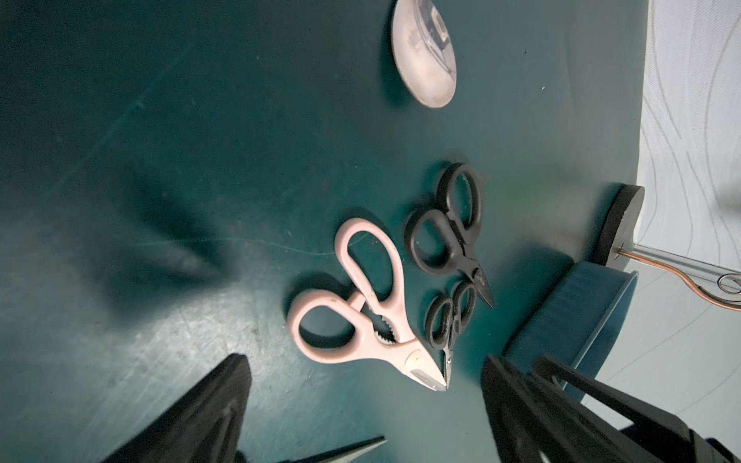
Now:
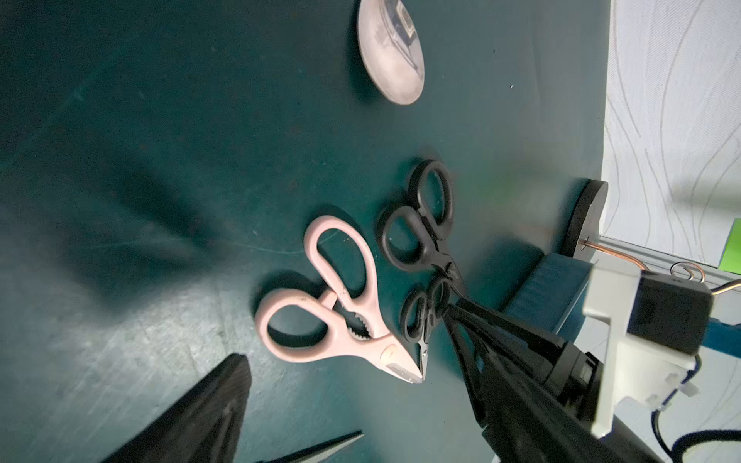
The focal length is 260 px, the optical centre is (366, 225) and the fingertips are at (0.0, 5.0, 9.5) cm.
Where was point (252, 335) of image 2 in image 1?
[283, 334]
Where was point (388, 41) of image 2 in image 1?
[421, 45]
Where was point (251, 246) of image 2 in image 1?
[285, 247]
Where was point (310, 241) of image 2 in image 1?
[340, 243]
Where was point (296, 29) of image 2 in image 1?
[333, 36]
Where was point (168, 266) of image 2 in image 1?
[212, 264]
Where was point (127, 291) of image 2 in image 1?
[173, 288]
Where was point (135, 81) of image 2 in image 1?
[189, 89]
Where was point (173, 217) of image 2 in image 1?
[217, 219]
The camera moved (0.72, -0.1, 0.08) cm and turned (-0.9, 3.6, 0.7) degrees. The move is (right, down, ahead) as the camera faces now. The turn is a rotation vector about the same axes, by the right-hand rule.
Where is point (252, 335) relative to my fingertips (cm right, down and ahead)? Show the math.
Match in image 1: (283, 334)
Lens distortion: small
Corrected for the turn = (283, 334) rotated by (0.9, -3.6, -0.7) degrees = (267, 333)
Disparity in x = 267 - 252 = 15 px
Pixels from centre = 267 - 366 = -99 px
Depth = (focal length * move right - pixels from centre * move ahead) / disparity = (260 * 0.72 - (-99) * 0.08) / 15 = (187.2 - (-7.92)) / 15 = 195.12 / 15 = 13.0 cm
Right of the camera ~ -5.8 cm
Down from the camera ~ 5.2 cm
Offset = (right, down, depth) - fingertips = (-5.8, 5.2, 13.0) - (0.0, 5.0, 9.5) = (-5.8, 0.2, 3.5) cm
If I closed now, would that point be between the fingertips? no
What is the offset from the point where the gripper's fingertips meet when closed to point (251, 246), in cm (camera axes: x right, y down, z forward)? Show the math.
Match in image 1: (285, 247)
Lens distortion: small
Corrected for the turn = (285, 247) rotated by (0.9, -3.6, -0.7) degrees = (267, 244)
Disparity in x = 267 - 251 = 16 px
Pixels from centre = 267 - 366 = -99 px
Depth = (focal length * move right - pixels from centre * move ahead) / disparity = (260 * 0.72 - (-99) * 0.08) / 16 = (187.2 - (-7.92)) / 16 = 195.12 / 16 = 12.2 cm
Right of the camera = (x - centre x) * depth / focal length = (251 - 366) * 12.2 / 260 = -5.4 cm
Down from the camera = (y - centre y) * depth / focal length = (246 - 225) * 12.2 / 260 = 1.0 cm
Offset = (right, down, depth) - fingertips = (-5.4, 1.0, 12.2) - (0.0, 5.0, 9.5) = (-5.4, -4.0, 2.7) cm
If I closed now, would that point be between the fingertips? no
